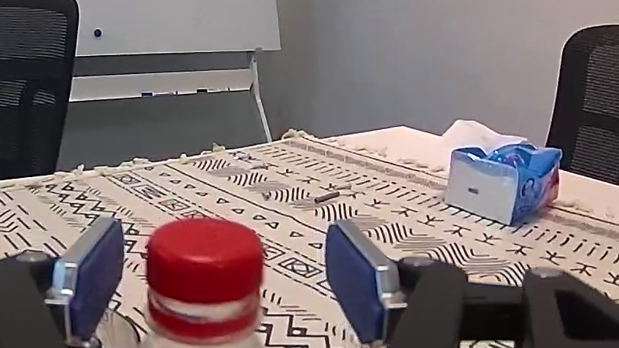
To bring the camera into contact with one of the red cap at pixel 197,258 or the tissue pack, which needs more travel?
the tissue pack

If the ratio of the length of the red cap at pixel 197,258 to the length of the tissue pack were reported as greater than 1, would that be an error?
yes

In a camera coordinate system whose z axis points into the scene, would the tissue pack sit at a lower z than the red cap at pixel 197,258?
no

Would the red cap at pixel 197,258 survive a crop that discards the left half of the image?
no

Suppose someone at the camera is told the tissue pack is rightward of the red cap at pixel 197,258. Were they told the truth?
yes

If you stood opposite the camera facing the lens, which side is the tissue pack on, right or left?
left

